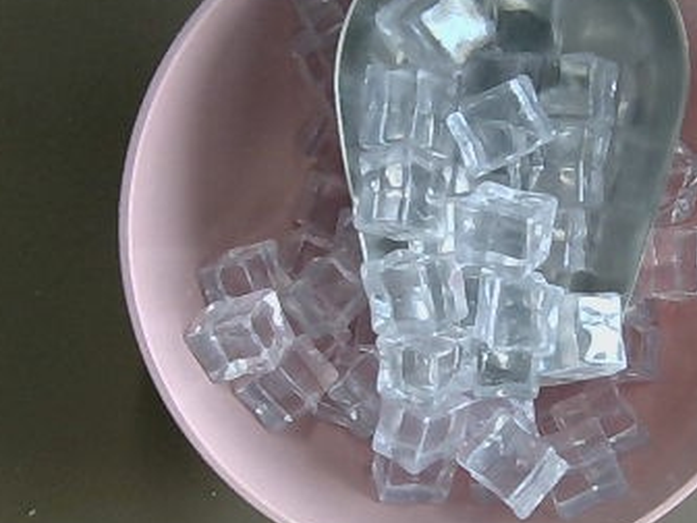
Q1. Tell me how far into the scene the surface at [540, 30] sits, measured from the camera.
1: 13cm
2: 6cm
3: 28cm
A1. 3: 28cm

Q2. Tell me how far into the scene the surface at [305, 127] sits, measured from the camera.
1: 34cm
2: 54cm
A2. 1: 34cm

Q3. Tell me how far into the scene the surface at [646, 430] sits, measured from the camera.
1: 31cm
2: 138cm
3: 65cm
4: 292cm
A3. 1: 31cm

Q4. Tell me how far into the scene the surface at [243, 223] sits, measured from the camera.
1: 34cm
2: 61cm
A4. 1: 34cm

